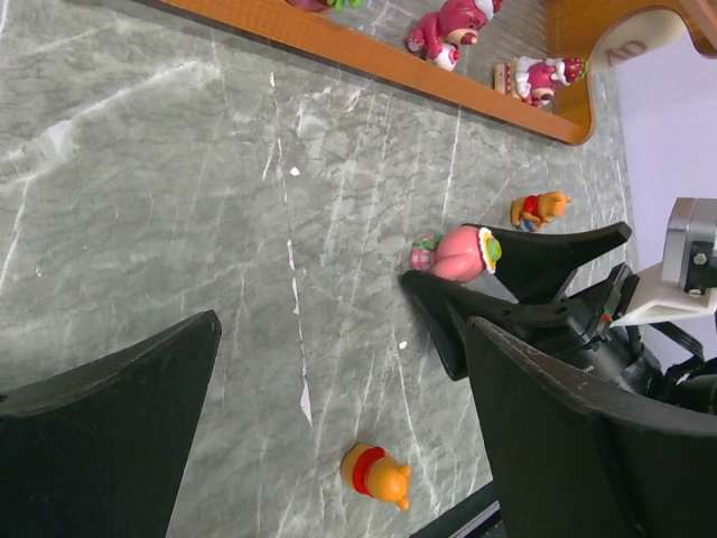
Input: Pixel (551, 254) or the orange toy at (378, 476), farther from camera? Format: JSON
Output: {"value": "pixel (551, 254)"}
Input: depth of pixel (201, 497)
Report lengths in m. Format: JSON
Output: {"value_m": 0.219}
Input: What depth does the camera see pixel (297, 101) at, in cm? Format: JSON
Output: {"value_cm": 27.5}
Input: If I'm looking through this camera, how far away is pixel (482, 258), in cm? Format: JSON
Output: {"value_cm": 28.9}
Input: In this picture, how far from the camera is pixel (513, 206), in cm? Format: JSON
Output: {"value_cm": 42.5}
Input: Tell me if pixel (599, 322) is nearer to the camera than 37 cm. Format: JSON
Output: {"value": true}
